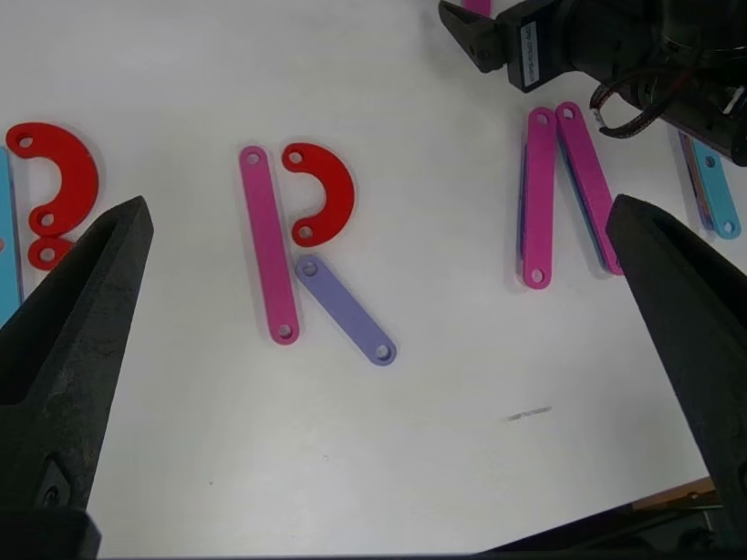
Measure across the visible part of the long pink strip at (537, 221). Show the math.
Real span ~ 13.1 cm
Opposite edges: (535, 288), (542, 108)
Apparent span = sqrt((542 - 535)**2 + (288 - 108)**2) = 180 px
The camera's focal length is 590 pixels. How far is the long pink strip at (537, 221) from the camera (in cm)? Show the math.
Distance from the camera = focal length * real span / apparent span = 590 * 13.1 / 180 = 42.9 cm
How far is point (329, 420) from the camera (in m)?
0.367
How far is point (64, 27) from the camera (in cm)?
38.0
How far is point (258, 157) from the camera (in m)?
0.387
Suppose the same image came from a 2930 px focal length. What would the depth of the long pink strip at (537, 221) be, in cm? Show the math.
Distance from the camera = focal length * real span / apparent span = 2930 * 13.1 / 180 = 213.2 cm
